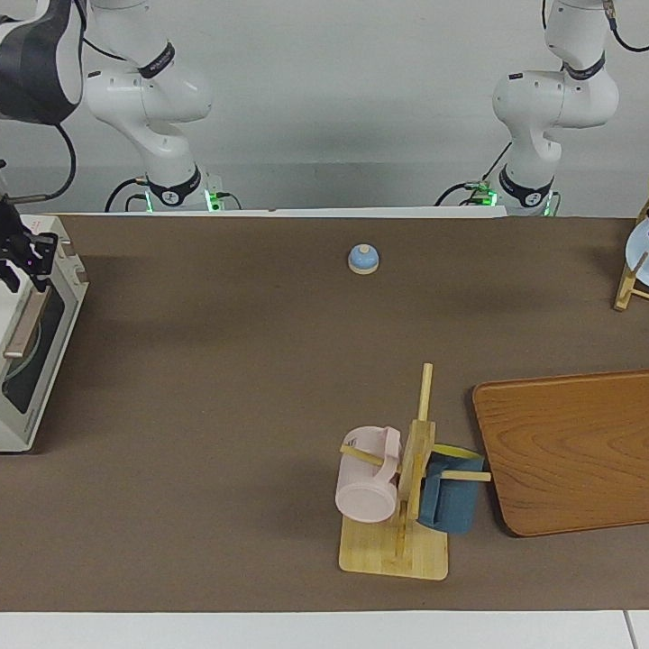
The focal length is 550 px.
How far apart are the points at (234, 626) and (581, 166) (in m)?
1.808
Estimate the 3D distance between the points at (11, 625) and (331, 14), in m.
1.505
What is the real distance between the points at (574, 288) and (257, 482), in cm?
73.2
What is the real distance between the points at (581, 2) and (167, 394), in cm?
100.9
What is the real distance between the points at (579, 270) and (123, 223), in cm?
98.7
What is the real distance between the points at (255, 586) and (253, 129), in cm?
139.9
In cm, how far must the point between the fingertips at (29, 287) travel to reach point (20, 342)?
9.4
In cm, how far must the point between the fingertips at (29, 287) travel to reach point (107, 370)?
26.5
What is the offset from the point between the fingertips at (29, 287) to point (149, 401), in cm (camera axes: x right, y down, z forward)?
9.8, 18.7, 19.4
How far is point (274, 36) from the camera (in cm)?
153.1
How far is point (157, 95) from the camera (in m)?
1.075
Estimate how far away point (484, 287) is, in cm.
113.6
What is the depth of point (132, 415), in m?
0.954
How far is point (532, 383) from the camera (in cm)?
99.4
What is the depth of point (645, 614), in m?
0.788
